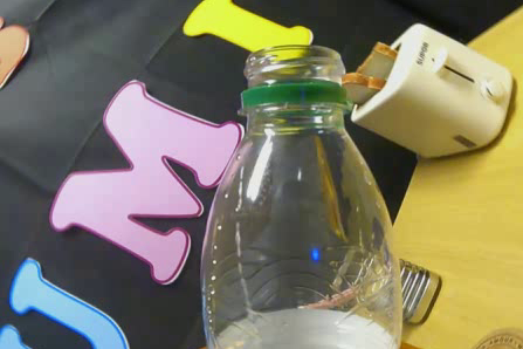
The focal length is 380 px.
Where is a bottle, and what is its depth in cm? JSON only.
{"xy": [302, 302], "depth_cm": 9.2}
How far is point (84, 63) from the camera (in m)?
0.670
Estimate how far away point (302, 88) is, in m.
0.097
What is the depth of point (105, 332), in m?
0.561
